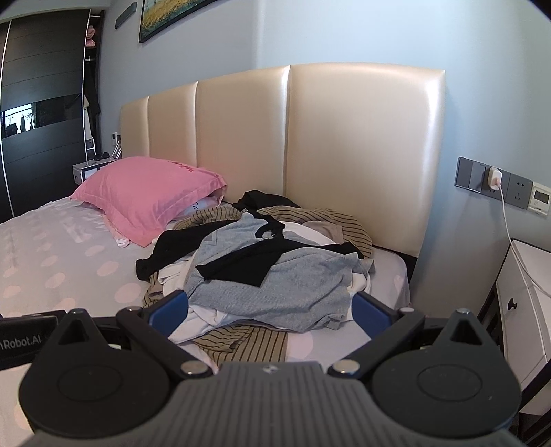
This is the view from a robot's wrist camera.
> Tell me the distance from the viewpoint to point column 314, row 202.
78.7cm
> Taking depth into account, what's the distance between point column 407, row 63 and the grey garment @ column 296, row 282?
67.1cm
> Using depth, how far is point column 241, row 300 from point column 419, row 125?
57.6cm
